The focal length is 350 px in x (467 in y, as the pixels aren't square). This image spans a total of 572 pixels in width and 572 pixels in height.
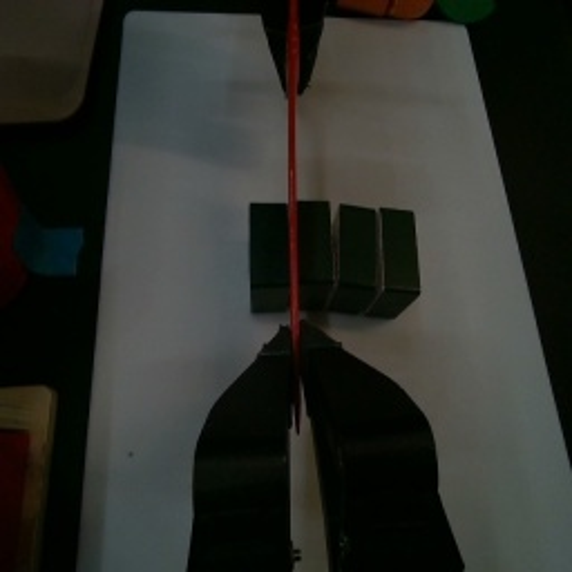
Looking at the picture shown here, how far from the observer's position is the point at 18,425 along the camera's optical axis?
168 mm

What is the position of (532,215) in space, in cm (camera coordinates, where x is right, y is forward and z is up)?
(16.1, 22.3, 3.5)

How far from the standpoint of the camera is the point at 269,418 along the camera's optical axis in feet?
0.262

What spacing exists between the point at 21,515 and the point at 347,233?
18.2 cm

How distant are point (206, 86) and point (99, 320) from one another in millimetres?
137

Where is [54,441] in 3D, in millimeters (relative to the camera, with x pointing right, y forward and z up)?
(-116, 170, -58)

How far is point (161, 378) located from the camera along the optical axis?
0.594 feet

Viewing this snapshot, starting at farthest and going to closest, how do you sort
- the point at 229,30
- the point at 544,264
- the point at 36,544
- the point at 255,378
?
the point at 229,30, the point at 544,264, the point at 36,544, the point at 255,378

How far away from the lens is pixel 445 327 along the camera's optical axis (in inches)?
7.80

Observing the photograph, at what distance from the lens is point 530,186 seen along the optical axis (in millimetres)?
230

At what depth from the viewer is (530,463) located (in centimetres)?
17.9

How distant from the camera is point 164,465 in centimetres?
16.9

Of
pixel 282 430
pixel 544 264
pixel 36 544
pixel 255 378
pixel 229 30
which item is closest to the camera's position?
pixel 282 430

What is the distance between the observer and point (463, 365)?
0.192 m

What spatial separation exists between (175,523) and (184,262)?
10.3cm

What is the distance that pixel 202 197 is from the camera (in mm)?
213

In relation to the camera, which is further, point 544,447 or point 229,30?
point 229,30

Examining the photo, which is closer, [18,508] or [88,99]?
[18,508]

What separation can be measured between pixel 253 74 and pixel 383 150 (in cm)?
10.0

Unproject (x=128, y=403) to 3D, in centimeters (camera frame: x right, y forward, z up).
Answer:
(-8.2, 17.7, -4.5)

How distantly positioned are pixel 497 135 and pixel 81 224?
279 millimetres

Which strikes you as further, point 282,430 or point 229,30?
point 229,30

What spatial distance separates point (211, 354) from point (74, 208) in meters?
0.110
